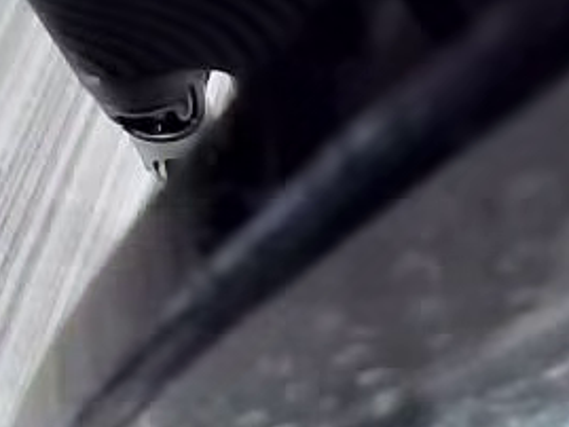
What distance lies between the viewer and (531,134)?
68 mm

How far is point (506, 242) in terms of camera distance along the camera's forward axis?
9.2cm

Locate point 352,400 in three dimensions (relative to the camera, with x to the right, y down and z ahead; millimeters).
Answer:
(13, 39, 130)

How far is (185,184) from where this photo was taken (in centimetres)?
7.0

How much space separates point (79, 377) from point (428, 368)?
0.223ft

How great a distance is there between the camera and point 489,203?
0.262ft

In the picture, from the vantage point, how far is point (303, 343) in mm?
103

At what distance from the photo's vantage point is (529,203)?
0.274 feet

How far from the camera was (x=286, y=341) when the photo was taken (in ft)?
0.325

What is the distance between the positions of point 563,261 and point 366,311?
0.037 meters

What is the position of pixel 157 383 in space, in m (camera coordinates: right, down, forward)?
(-0.017, 0.023, 0.088)

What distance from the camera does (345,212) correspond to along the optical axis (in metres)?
0.070

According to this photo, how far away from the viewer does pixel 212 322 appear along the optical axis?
8.0 cm

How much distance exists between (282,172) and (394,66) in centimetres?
1.5

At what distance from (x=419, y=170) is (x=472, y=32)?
0.017m

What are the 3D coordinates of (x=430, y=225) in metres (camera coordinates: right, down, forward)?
(0.018, 0.001, 0.081)
